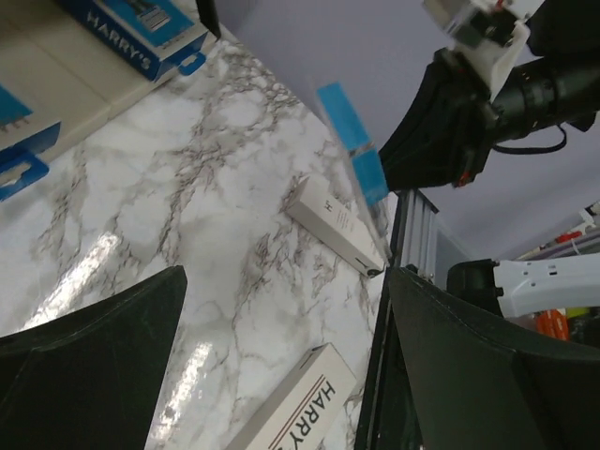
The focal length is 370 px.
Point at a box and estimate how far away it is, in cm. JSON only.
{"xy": [313, 206], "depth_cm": 49.9}
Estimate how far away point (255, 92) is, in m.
0.581
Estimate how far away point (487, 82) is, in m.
0.262
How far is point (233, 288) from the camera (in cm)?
40.5
